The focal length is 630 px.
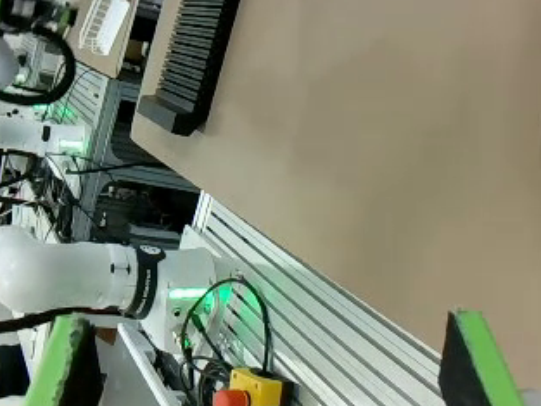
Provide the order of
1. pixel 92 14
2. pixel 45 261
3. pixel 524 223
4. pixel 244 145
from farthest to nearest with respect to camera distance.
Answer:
pixel 92 14
pixel 45 261
pixel 244 145
pixel 524 223

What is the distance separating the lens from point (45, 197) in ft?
7.833

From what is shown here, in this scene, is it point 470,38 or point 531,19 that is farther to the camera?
point 470,38

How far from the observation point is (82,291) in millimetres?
971

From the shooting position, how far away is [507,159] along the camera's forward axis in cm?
43.8

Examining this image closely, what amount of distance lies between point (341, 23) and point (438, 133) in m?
0.201

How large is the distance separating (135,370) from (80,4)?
1.752 metres

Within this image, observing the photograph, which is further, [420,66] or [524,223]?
[420,66]

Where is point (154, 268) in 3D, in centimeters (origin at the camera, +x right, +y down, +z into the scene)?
(-19.6, 11.3, 104.1)

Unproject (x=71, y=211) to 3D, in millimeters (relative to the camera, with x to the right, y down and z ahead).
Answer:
(-684, 36, 2068)

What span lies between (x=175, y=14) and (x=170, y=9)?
4.0cm

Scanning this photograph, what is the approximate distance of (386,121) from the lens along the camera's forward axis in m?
0.560

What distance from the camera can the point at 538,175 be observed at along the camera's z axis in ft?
1.353

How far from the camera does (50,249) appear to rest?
95.5 cm

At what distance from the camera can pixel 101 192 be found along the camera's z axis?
2.091 metres

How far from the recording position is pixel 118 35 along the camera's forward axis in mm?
1893

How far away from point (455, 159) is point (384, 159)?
87mm

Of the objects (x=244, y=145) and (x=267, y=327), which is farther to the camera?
(x=267, y=327)

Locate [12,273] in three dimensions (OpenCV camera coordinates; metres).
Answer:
(-0.395, 0.115, 0.899)

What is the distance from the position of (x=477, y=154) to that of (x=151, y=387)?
0.886 metres

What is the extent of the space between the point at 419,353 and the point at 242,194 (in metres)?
0.287

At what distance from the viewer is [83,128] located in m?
2.104

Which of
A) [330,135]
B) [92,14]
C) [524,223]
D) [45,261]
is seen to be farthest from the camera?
[92,14]
